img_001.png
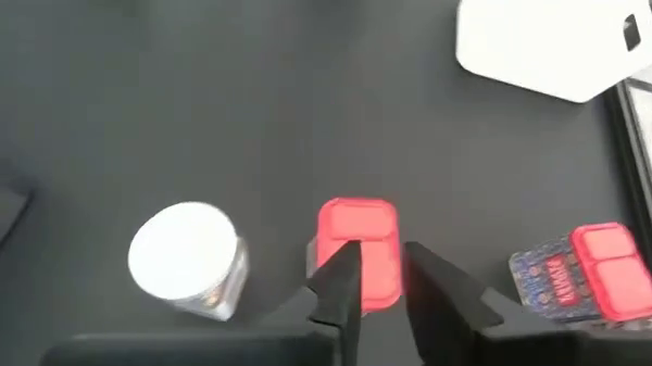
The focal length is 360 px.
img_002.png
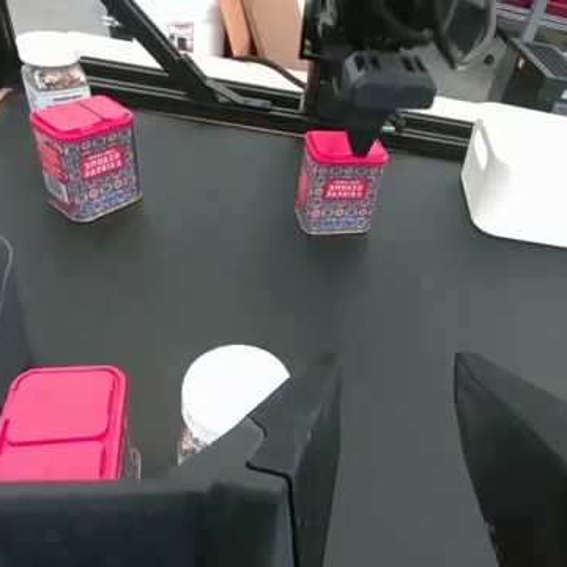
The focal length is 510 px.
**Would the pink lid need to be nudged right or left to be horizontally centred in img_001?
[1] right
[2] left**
2

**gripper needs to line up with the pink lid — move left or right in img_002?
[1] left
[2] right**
1

